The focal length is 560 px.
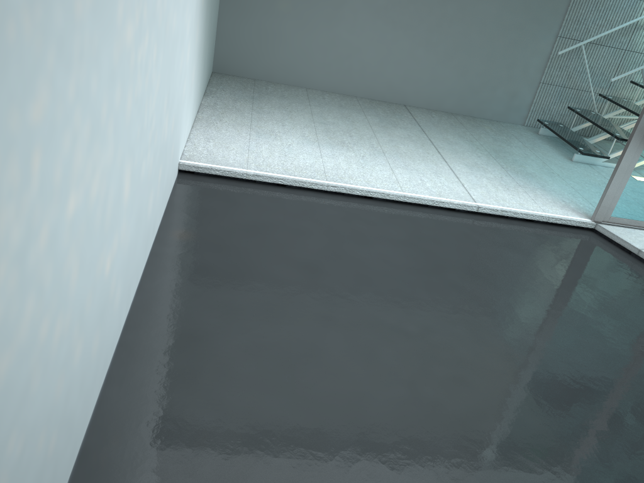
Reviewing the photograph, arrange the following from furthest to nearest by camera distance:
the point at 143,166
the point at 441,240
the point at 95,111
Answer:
the point at 441,240 > the point at 143,166 > the point at 95,111

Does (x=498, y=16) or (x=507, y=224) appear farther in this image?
(x=498, y=16)

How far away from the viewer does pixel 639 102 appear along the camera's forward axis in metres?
4.89

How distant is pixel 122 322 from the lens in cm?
182

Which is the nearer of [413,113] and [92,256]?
[92,256]

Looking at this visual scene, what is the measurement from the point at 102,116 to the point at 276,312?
1074 mm

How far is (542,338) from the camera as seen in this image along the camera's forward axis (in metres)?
2.26

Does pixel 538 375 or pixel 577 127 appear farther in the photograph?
pixel 577 127

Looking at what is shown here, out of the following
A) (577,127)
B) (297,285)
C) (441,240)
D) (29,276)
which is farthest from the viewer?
(577,127)

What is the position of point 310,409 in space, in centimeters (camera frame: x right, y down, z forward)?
(-4, 57, 169)

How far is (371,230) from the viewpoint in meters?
2.81

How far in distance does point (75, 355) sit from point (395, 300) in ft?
4.42

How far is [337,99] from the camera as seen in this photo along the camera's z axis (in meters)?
4.67

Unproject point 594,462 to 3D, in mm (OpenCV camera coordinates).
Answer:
(839, 741, 1719)

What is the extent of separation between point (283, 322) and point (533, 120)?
395cm

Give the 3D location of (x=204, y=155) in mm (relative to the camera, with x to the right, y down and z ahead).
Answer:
(-654, -372, 3090)

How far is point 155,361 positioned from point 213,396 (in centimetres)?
23

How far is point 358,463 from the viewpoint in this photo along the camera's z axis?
5.07 ft

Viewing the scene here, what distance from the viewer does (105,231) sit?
1385 millimetres

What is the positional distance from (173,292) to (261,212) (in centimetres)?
80

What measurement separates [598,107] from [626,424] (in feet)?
13.0

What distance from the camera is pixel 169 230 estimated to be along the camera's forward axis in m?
2.43

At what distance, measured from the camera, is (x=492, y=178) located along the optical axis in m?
3.68
